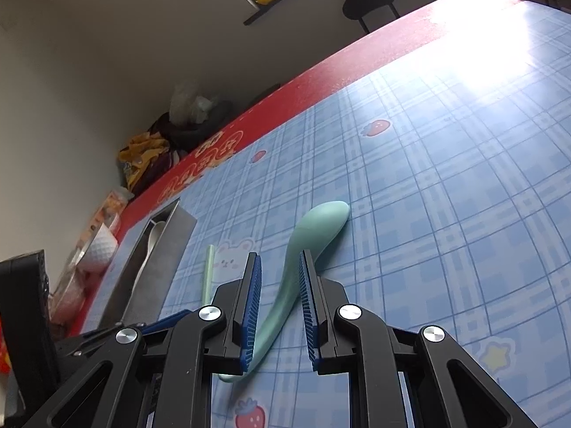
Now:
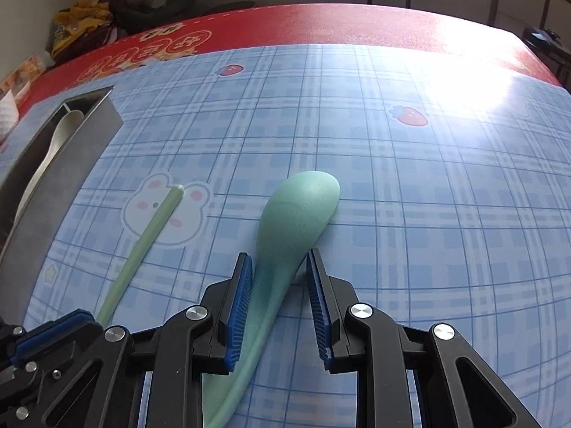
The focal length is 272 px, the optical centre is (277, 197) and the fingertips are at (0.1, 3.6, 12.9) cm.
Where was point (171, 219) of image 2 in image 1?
[232, 265]
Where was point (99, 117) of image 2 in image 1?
[177, 220]
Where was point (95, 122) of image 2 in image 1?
[174, 224]
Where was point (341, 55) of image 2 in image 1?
[328, 106]
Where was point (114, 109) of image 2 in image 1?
[187, 212]
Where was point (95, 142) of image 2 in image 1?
[179, 237]
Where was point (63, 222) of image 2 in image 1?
[168, 294]
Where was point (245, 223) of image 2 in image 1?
[274, 251]
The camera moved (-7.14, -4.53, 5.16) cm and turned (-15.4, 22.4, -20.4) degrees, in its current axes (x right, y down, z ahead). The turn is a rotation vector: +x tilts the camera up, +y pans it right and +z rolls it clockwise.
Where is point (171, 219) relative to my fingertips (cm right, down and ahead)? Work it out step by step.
Same point in image 1: (232, 265)
Lens distortion: small
Corrected for the turn = (232, 265) rotated by (15.4, -22.4, 20.4) degrees = (101, 152)
Shift in x = 101 - 171 = -70 px
Pixels from centre = 101 - 277 = -176 px
Depth = (focal length * move right - pixels from centre * move ahead) / shift = (272 * (-7.14) - (-176) * 5.16) / (-70) = (-1942.08 - (-908.16)) / (-70) = -1033.92 / (-70) = 14.8 cm
Right of the camera: about -6.0 cm
Down from the camera: about 1.2 cm
From the fingertips = (right, down, depth) - fingertips = (-6.0, 1.2, 14.8) - (0.1, 3.6, 12.9) = (-6.1, -2.4, 1.9) cm
Would the fingertips close on that exact spot? no
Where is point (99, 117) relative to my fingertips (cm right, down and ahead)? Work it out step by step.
Same point in image 1: (177, 220)
Lens distortion: too large to triangulate
Estimated depth: about 19.5 cm
Right of the camera: about -15.7 cm
Down from the camera: about -7.0 cm
From the fingertips = (right, down, depth) - fingertips = (-15.7, -7.0, 19.5) - (0.1, 3.6, 12.9) = (-15.8, -10.6, 6.6) cm
Would the fingertips close on that exact spot? no
